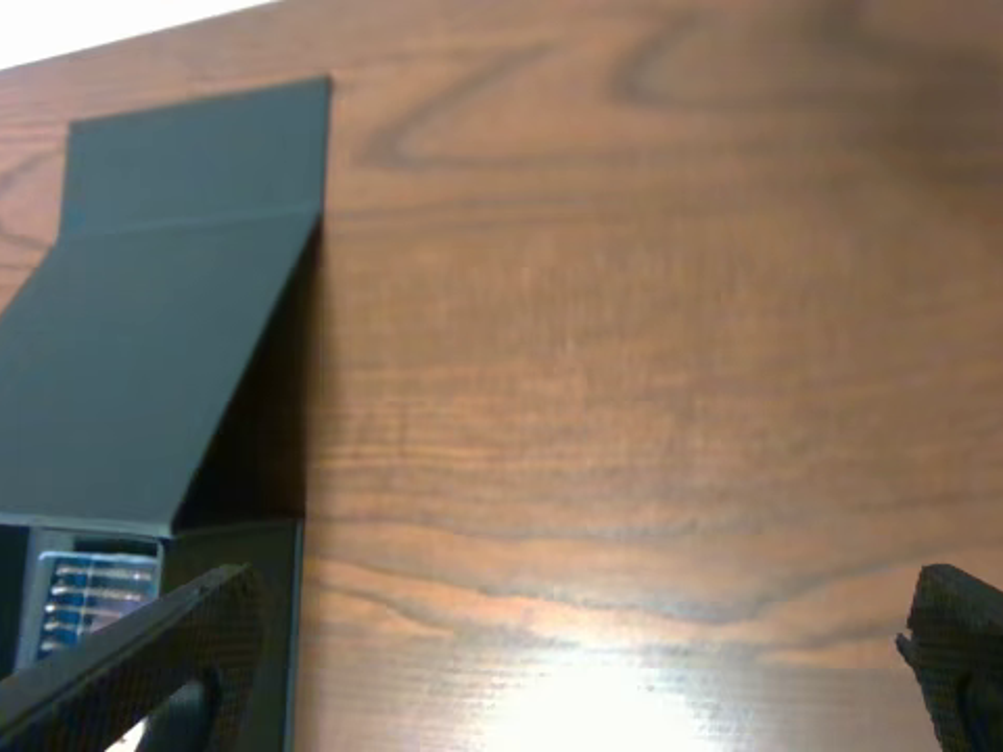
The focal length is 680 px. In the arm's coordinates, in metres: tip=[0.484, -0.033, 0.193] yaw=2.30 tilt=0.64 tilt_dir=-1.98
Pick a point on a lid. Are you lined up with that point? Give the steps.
Lid: at (70, 425)
Going straight down, the gripper lands at: (724, 524)
Error right in the image ≈ -0.300 m
Error up in the image ≈ 0.040 m
Image right, in the arm's axes = (cos(yaw), sin(yaw)) = (cos(2.30), sin(2.30)) = (-0.666, 0.746)
Image up, in the arm's axes = (-sin(yaw), cos(yaw)) = (-0.746, -0.666)
Move = error right * image right + error up * image up = -0.300 * (-0.666, 0.746) + 0.040 * (-0.746, -0.666) = (0.170, -0.250) m
Goal = tip + move = (0.484, -0.033) + (0.170, -0.250) = (0.654, -0.283) m
Length of the move = sqrt(0.170^2 + (-0.250)^2) = 0.302 m
Lined up (within 0.02 m)? 0.302 >= 0.02, so no
